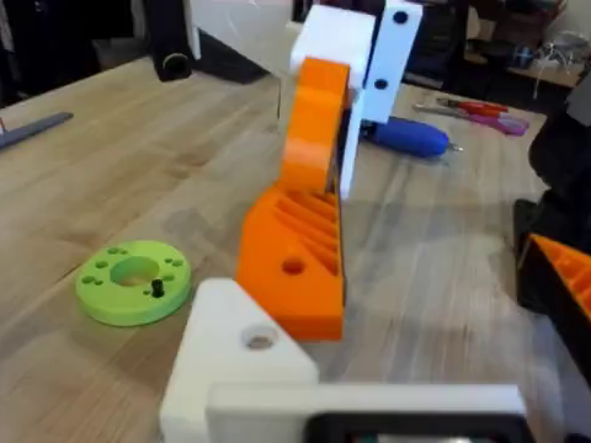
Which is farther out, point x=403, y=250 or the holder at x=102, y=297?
Probably point x=403, y=250.

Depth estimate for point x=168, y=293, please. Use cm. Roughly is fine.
Maybe 36 centimetres.

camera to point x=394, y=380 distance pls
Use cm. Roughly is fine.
It's roughly 33 centimetres from the lens.

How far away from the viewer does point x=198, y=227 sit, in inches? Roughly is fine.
Looks like 18 inches.

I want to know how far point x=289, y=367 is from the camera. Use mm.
It's roughly 97 millimetres from the lens.

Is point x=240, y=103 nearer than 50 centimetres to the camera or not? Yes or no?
No.

